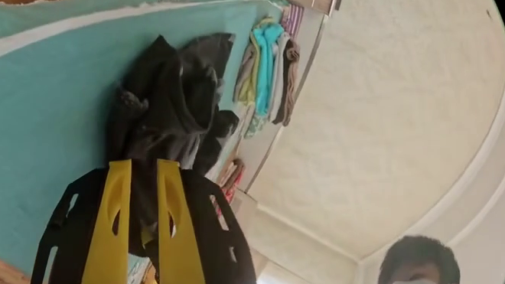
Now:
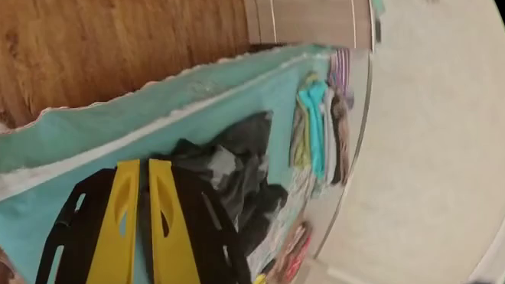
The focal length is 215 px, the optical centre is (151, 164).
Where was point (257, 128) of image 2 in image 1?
[220, 47]
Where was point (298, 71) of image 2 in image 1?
[257, 10]
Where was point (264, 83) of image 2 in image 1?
[229, 7]
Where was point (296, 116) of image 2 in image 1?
[247, 53]
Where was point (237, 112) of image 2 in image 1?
[203, 26]
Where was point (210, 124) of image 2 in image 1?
[177, 29]
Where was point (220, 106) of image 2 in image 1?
[189, 14]
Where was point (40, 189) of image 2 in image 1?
out of view
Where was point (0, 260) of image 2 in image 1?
out of view
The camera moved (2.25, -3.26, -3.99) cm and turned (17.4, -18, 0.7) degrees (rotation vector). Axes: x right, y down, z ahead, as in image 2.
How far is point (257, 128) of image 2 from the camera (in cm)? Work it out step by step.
Same point in image 1: (220, 47)
Lens distortion: too large to triangulate
Depth ~ 34.2 cm
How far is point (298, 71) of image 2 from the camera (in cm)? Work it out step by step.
Same point in image 1: (257, 10)
Lens distortion: too large to triangulate
Depth ~ 56.8 cm
